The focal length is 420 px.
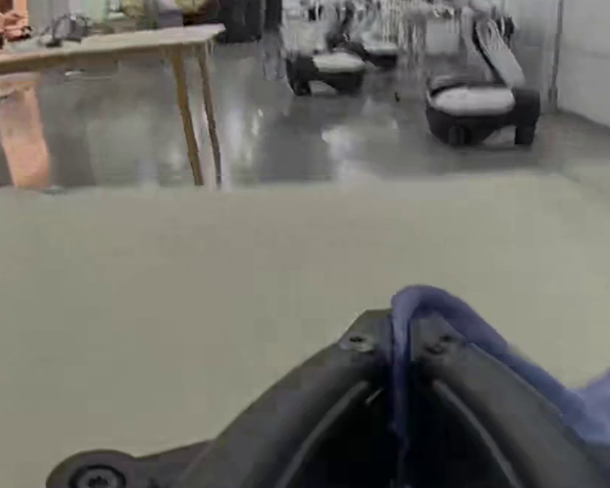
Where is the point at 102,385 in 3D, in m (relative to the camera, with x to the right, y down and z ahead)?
(-0.266, 0.194, 0.511)

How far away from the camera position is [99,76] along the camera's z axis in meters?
5.398

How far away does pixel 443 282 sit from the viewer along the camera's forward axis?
646 millimetres

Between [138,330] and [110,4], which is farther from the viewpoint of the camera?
[110,4]

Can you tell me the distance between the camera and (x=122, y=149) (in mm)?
2812

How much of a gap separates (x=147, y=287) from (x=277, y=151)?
6.617ft

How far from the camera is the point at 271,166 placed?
2.390 m

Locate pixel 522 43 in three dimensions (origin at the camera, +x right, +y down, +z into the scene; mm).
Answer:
(1964, -1774, 3151)

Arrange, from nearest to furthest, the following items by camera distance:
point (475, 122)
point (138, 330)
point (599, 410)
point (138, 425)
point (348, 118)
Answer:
point (599, 410) → point (138, 425) → point (138, 330) → point (475, 122) → point (348, 118)

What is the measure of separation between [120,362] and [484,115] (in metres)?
2.273

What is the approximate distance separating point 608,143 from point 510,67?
0.919m

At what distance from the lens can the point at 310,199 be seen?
94.2cm

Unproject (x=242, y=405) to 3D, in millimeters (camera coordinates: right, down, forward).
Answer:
(-79, 192, 489)

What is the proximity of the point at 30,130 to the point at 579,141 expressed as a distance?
14.677ft

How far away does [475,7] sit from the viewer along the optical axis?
6.164ft

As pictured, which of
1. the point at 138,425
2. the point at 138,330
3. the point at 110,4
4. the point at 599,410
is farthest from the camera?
the point at 110,4

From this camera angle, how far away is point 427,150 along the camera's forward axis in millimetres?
2424

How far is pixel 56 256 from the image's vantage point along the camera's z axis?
2.509 feet

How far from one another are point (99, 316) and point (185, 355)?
17.0 cm

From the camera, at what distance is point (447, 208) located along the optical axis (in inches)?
33.76

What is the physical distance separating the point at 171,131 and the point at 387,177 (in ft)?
6.001

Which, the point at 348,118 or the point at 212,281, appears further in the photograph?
the point at 348,118

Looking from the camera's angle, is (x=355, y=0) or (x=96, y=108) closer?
(x=355, y=0)
